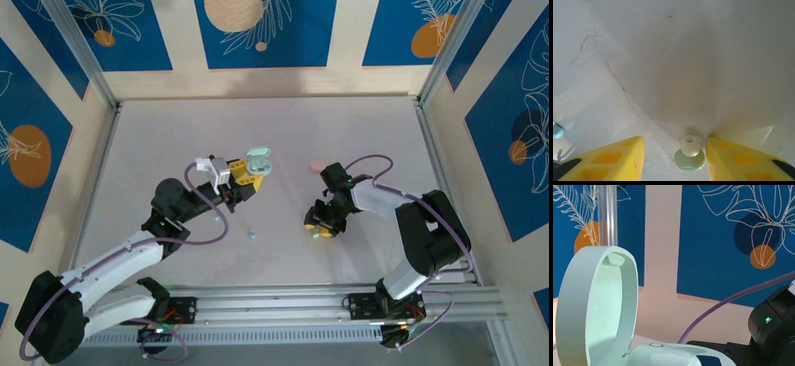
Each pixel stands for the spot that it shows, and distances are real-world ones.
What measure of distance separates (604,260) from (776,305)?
0.248 metres

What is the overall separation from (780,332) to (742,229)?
1.584 ft

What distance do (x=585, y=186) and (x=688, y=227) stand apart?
1.010 feet

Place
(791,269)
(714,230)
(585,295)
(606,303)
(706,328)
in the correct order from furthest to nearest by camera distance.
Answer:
(706,328) → (714,230) → (791,269) → (606,303) → (585,295)

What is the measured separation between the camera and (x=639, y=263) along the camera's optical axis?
0.863m

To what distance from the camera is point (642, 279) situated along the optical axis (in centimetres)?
86.9

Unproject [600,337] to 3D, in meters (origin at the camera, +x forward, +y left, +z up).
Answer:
(0.097, 0.026, -0.022)

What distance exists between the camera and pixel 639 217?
831 mm

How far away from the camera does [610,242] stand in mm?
867

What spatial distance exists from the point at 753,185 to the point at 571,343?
0.685 m

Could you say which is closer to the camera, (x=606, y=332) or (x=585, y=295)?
(x=585, y=295)

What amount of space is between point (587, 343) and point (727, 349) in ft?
0.863

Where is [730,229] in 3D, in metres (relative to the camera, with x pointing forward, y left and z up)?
(0.720, -0.144, 0.117)

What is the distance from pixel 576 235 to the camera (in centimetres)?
78.0

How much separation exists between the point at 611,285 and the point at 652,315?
792 mm

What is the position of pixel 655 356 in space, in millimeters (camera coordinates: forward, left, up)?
(78, 5, -23)

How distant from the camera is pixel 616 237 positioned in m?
0.877

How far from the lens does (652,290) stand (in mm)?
862

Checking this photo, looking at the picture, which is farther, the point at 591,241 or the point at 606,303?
the point at 591,241

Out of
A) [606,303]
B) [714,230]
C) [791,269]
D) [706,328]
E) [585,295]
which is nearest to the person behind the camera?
[585,295]

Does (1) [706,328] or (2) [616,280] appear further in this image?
(1) [706,328]

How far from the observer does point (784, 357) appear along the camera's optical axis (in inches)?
9.93

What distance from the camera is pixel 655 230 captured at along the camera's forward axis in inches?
32.13
